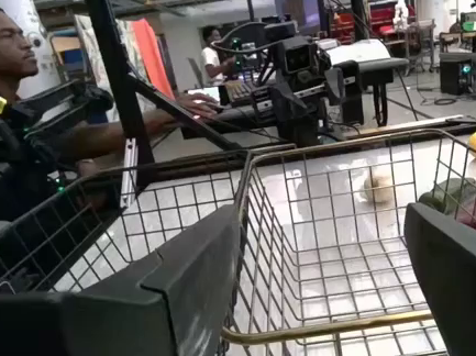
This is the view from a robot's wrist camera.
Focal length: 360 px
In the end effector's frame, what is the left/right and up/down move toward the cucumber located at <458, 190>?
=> right by 8.2 in / down by 5.6 in
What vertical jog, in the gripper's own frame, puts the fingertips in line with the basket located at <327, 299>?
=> down by 7.7 in
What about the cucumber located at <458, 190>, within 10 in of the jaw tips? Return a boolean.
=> false
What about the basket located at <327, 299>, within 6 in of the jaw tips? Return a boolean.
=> false
